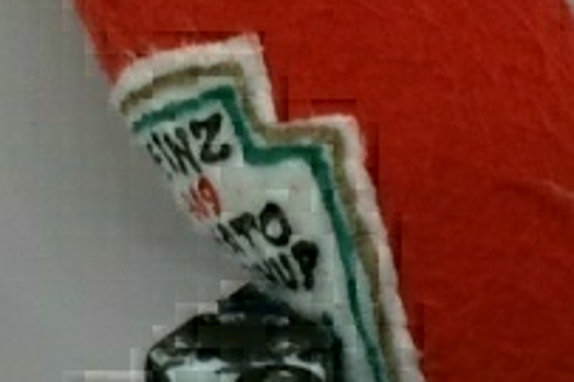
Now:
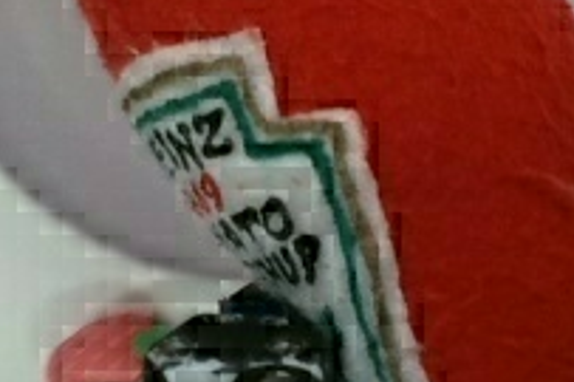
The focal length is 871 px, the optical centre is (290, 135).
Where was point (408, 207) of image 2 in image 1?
moved
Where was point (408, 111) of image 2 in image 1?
moved
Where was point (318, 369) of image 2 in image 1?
on the gripper
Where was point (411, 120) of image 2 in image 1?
moved
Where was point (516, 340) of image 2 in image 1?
moved
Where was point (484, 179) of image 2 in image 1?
moved
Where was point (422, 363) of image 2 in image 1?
moved
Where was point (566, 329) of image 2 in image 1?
moved
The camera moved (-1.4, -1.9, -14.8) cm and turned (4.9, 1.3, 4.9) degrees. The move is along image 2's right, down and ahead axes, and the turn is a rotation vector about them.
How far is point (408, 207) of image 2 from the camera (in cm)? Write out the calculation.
Match in image 1: it moved, so can't triangulate
Depth ≈ 12.2 cm
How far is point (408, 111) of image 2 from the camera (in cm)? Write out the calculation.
Match in image 1: it moved, so can't triangulate
Depth ≈ 11.9 cm
